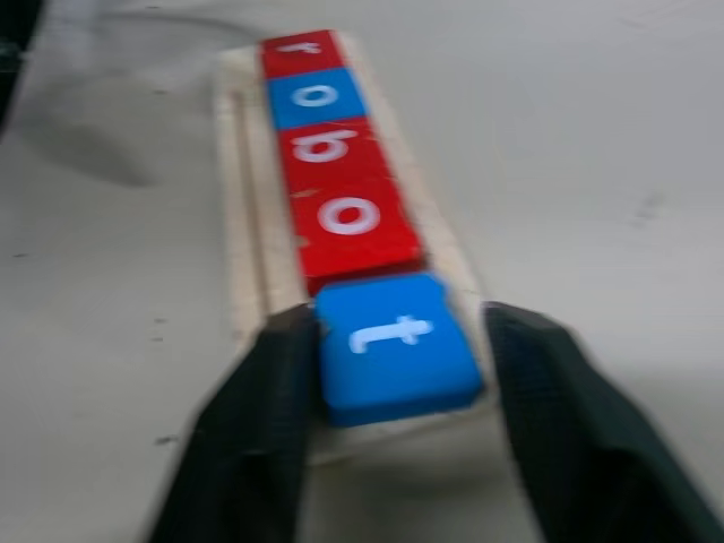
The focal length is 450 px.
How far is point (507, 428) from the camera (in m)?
0.09
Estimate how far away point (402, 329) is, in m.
0.10
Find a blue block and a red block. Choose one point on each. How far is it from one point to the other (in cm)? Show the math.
Blue block: at (398, 361), depth ~ 9.2 cm
Red block: at (290, 55), depth ~ 16.8 cm
Offset in the image plane ~ 10.6 cm
Depth offset = 16.8 - 9.2 = 7.6 cm
Distance = sqrt(offset in the image plane**2 + depth offset**2) = sqrt(10.6**2 + 7.6**2) = 13.0 cm
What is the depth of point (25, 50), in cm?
20.4
